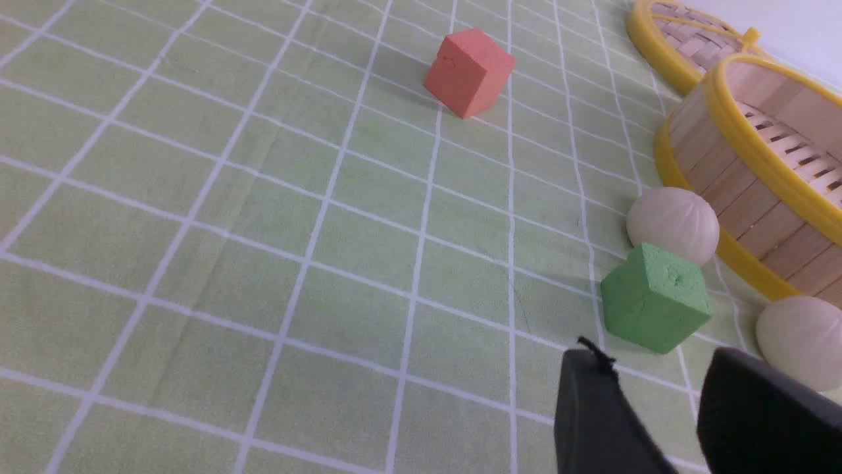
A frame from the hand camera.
1. If the camera were level and pointing due south, would the basket at (x=750, y=137) be toward the west or east?
West.
2. Suppose the image is cut down the middle and the two halves trade places. Would the basket at (x=750, y=137) then sit in the left-hand half?
Yes.
